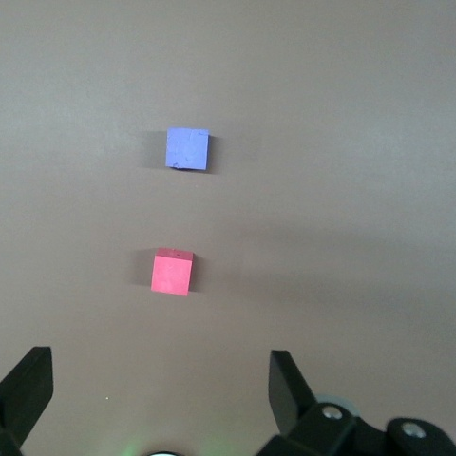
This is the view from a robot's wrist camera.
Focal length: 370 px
If the image is covered over from the bottom upward, is the pinkish-red cube at [172, 274] hidden before the purple-blue cube at [188, 149]? yes
Which side of the photo, top or bottom, should a crop start from so that the purple-blue cube at [188, 149] disappears before the pinkish-red cube at [172, 274]? top
